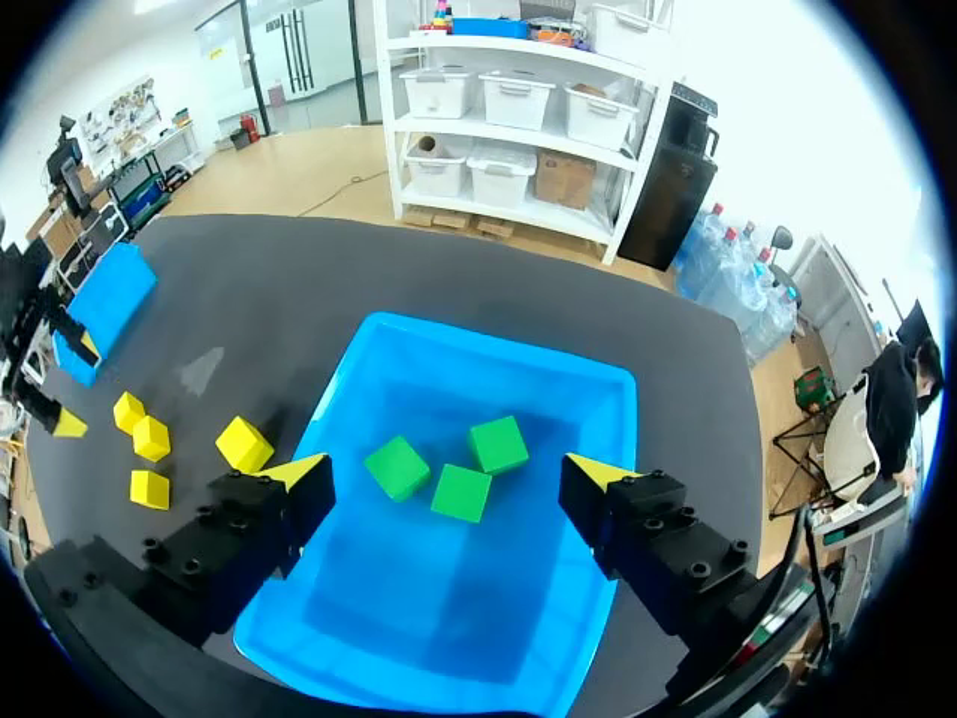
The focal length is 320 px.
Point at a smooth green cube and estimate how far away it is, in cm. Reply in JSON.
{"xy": [497, 442], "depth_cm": 18.3}
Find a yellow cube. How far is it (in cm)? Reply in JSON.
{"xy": [244, 448], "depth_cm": 18.0}
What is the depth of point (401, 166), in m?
1.329
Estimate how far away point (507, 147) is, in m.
1.256
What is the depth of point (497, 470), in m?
0.179
